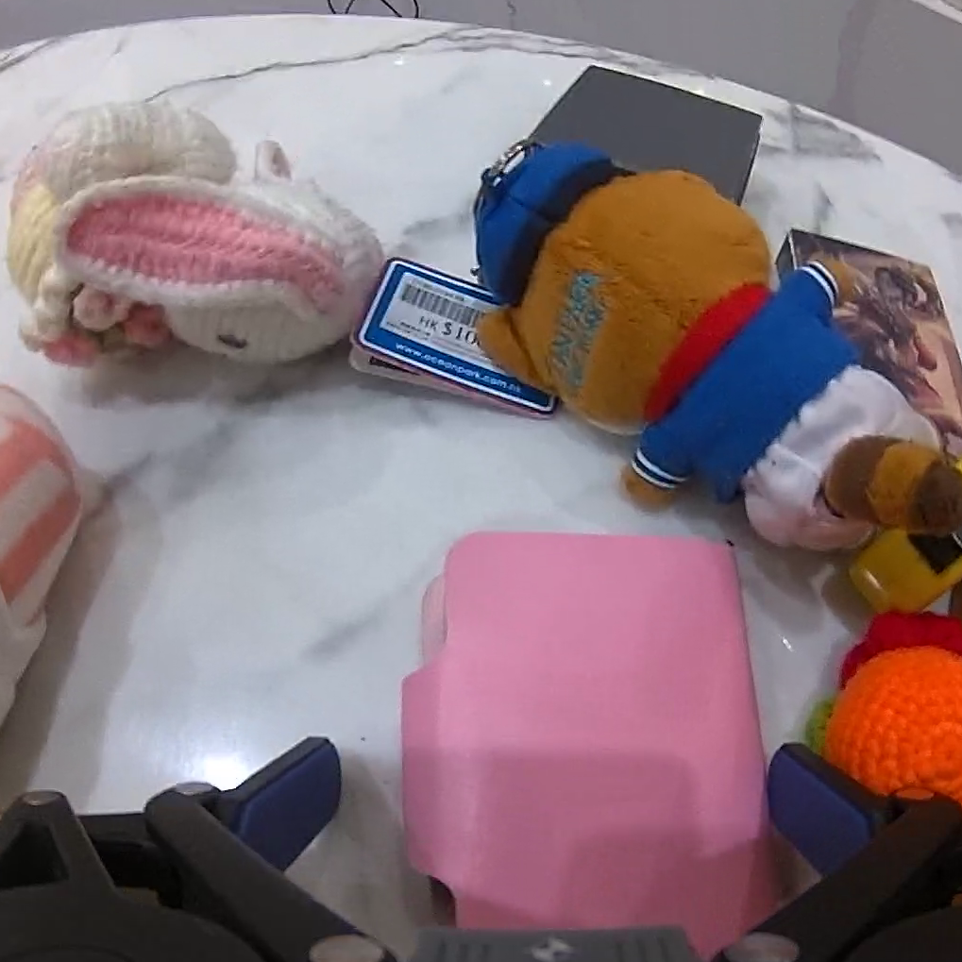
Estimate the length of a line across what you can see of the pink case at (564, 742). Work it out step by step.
Physical size ≈ 6.9 cm
Endpoints: (401, 742), (762, 742)
Apparent size = 762 - 401 = 361 px
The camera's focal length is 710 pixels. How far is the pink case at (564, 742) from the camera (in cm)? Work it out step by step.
Distance from the camera = focal length × physical size / apparent size = 710 × 6.9 / 361 = 13.6 cm
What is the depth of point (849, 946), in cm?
6.0
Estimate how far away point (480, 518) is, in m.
0.182
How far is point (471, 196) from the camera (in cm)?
22.9
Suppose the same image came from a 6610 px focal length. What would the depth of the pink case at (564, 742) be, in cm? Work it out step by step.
Distance from the camera = focal length × physical size / apparent size = 6610 × 6.9 / 361 = 126.3 cm
